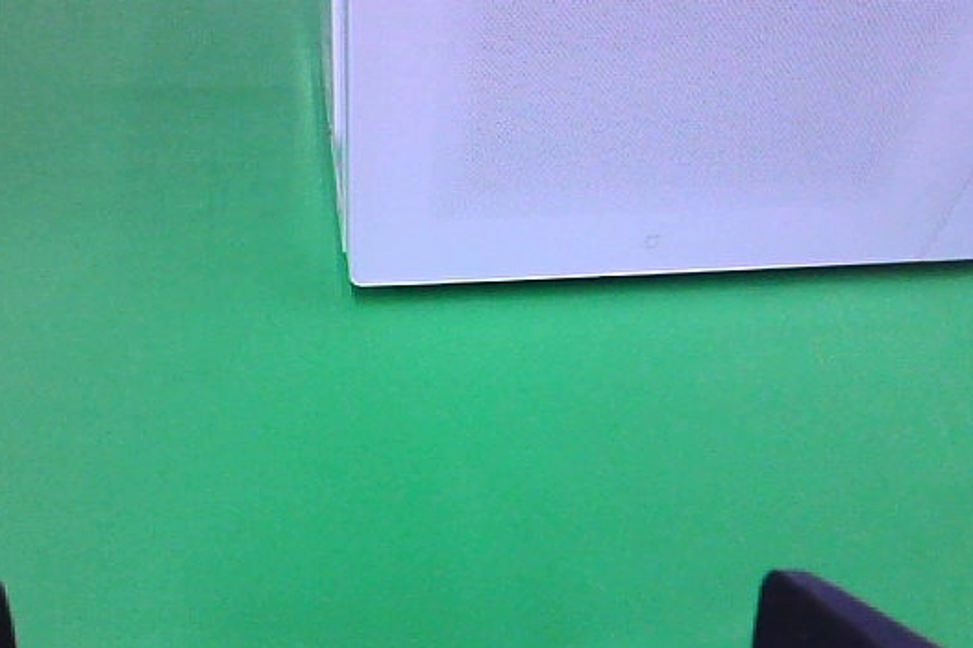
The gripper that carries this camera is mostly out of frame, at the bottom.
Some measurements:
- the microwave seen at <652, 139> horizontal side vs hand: Right.
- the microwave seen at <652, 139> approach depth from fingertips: 40.2 cm.
